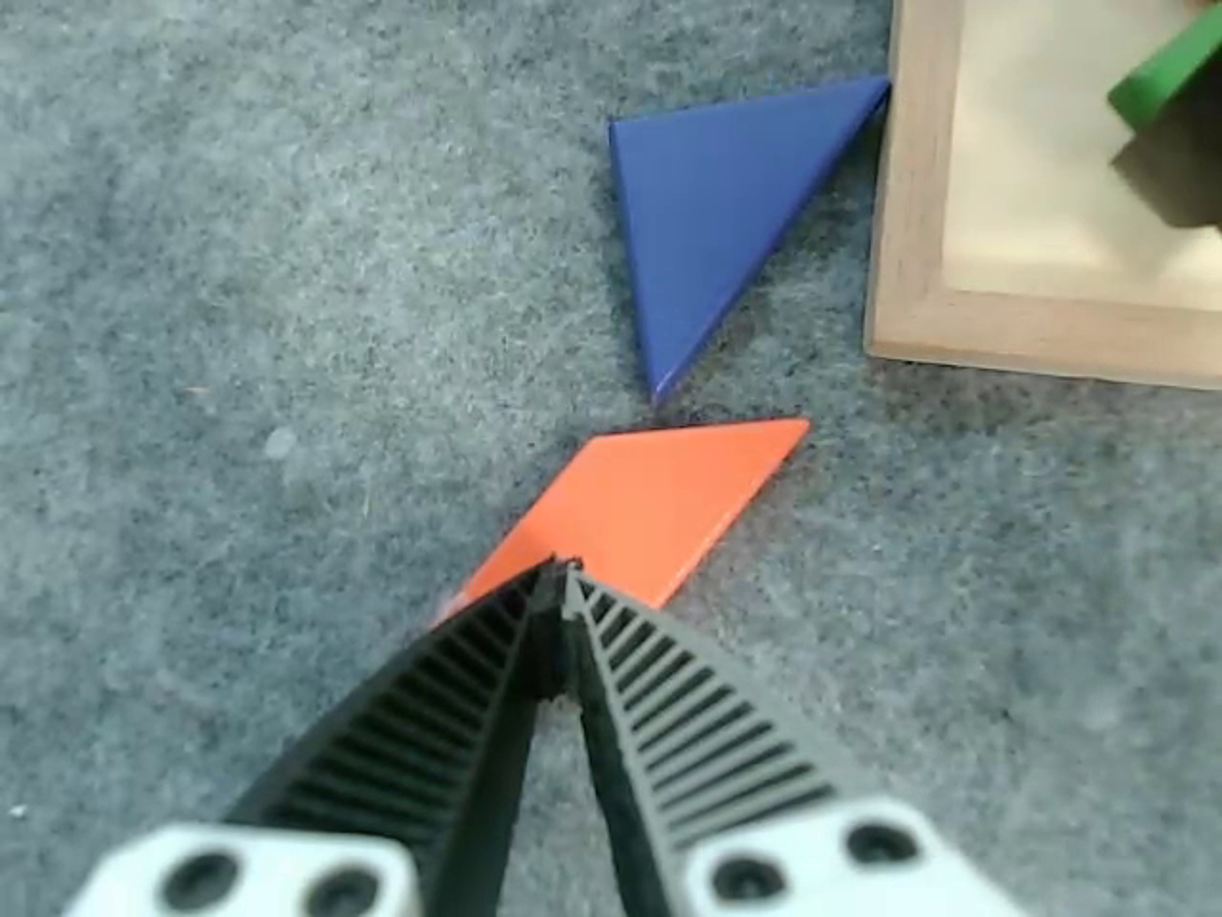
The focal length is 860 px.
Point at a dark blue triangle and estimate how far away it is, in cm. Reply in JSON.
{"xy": [724, 188], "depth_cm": 13.9}
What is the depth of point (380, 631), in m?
0.142
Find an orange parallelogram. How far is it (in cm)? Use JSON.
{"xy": [659, 501], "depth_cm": 13.2}
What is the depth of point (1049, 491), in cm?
13.5
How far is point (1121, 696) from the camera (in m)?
0.128
